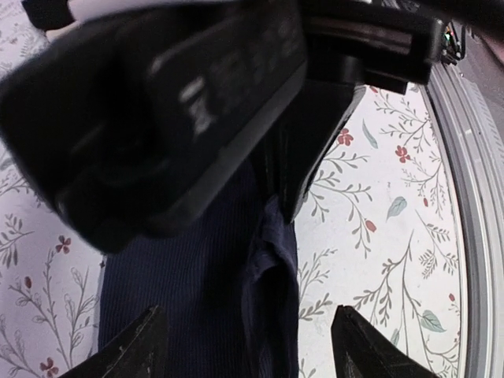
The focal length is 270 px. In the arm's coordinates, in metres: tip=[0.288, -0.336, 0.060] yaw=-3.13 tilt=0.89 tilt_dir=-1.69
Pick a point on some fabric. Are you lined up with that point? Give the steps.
Fabric: pixel (223, 281)
Going straight down, the gripper lands at: (236, 315)
Offset right in the image ≈ -0.008 m
Offset up in the image ≈ 0.020 m
Image right, in the arm's axes = (cos(yaw), sin(yaw)) = (cos(-3.13), sin(-3.13)) = (-1.000, -0.012)
Image up, in the arm's axes = (-sin(yaw), cos(yaw)) = (0.012, -1.000)
Move = offset right * image right + offset up * image up = -0.008 * (-1.000, -0.012) + 0.020 * (0.012, -1.000) = (0.008, -0.020) m
Target = tip + move = (0.288, -0.336) + (0.008, -0.020) = (0.296, -0.356) m
Distance to move = sqrt(0.008^2 + (-0.020)^2) = 0.022 m
Lined up (within 0.02 m)? 0.022 >= 0.02, so no
